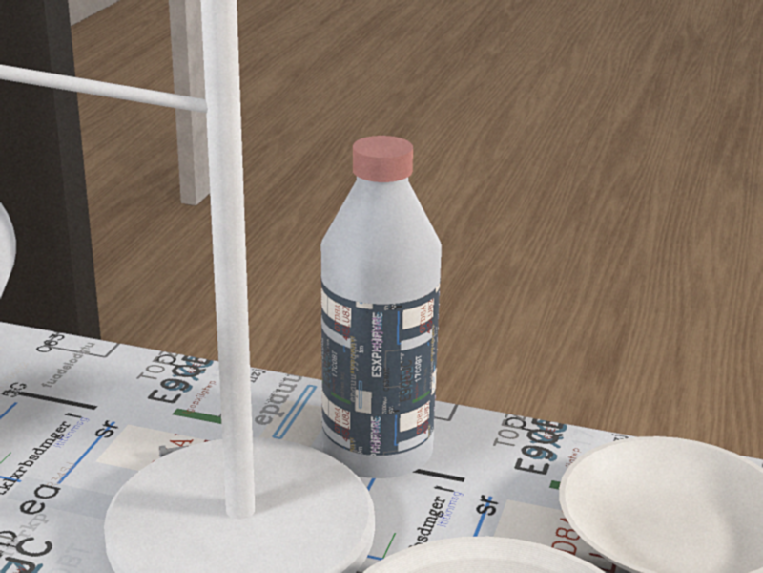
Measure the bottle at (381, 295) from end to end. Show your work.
Physical size ≈ 18.5 cm
Opposite edges: (381, 136), (381, 477)
Apparent size = 477 − 136 = 341 px
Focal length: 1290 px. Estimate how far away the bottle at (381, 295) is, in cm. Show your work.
Distance = focal length × physical size / apparent size = 1290 × 18.5 / 341 = 70.0 cm
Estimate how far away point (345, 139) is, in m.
2.82
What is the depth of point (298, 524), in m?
0.64
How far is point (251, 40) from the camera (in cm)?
346.2
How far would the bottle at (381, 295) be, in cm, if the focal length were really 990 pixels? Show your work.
Distance = focal length × physical size / apparent size = 990 × 18.5 / 341 = 53.7 cm
